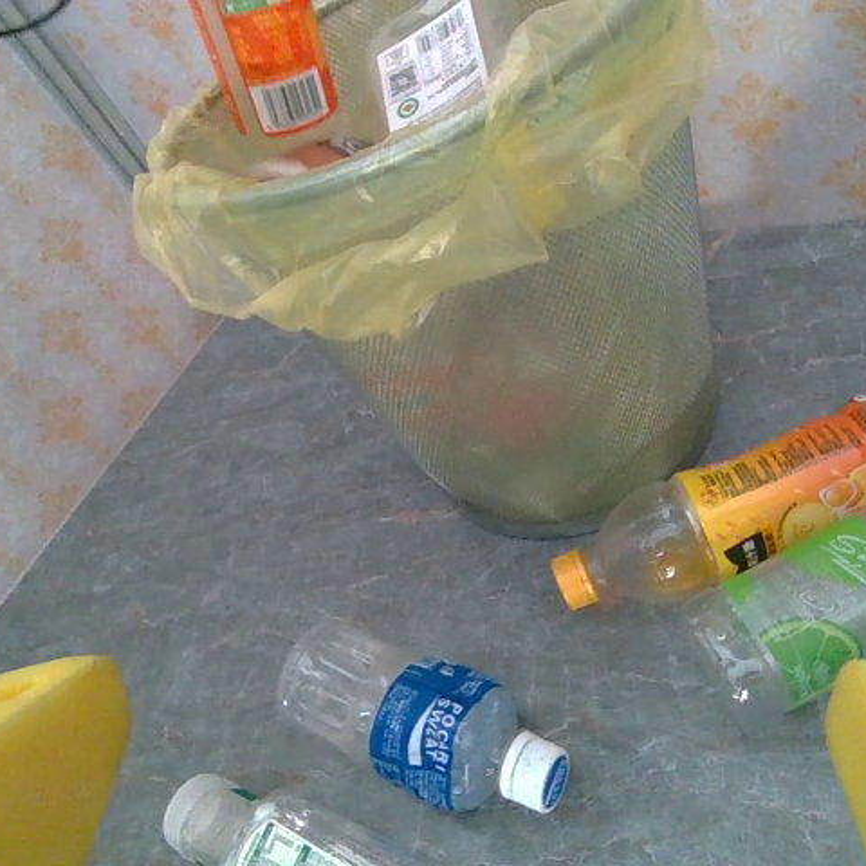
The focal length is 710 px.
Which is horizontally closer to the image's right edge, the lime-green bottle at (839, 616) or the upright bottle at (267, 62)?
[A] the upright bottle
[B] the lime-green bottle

B

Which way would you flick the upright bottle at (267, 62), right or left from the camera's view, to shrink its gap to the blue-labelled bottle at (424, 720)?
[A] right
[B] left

A

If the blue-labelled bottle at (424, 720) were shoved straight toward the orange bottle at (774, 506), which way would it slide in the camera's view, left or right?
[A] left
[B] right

B

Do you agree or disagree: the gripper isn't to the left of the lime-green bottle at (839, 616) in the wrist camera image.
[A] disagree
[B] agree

A

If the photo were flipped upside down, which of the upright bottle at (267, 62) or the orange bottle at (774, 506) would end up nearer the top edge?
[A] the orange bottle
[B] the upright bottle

A

